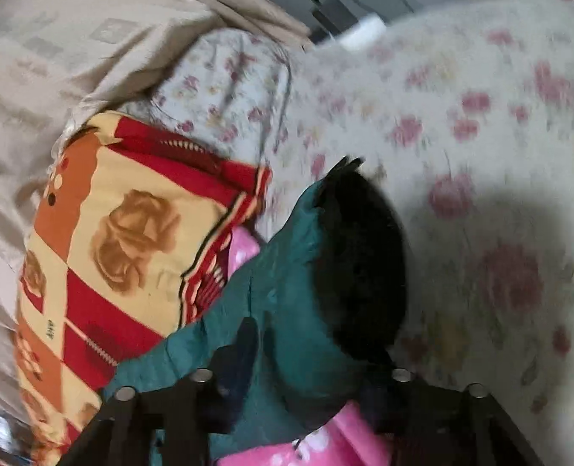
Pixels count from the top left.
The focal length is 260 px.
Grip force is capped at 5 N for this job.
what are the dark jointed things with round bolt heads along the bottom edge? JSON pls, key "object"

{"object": "gripper fingers"}

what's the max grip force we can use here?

The grip force is capped at 5 N.

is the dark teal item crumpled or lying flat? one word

Crumpled

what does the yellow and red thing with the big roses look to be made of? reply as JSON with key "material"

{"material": "fabric"}

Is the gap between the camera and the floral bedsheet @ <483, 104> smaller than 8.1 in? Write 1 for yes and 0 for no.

1

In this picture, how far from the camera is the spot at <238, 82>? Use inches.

15.8 in

